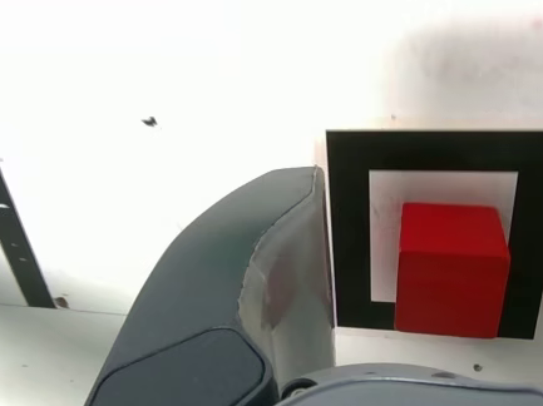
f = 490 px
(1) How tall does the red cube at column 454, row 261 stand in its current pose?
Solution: 4.1 cm
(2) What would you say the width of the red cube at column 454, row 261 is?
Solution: 3.9 cm
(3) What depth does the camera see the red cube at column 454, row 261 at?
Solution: 18.1 cm
